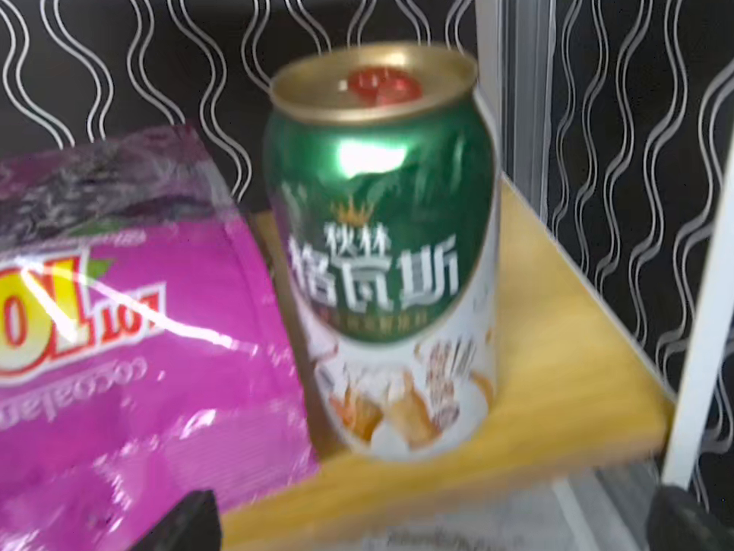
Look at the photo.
Input: Quick one: tapping the green can at (385, 250) to move it nearer the purple packet at (5, 337). left or right side, as seen in the image?
Output: right
Input: From the camera's view, which way should the gripper move to get away from the purple packet at (5, 337): right or left?
Output: right
Input: In standard image coordinates, where y grows downward, which of the green can at (385, 250) or the purple packet at (5, 337) has the larger y value?
Output: the purple packet
Input: If you swept your eyes up from the bottom edge of the picture, which of the green can at (385, 250) or the purple packet at (5, 337) would you come to first?
Output: the purple packet
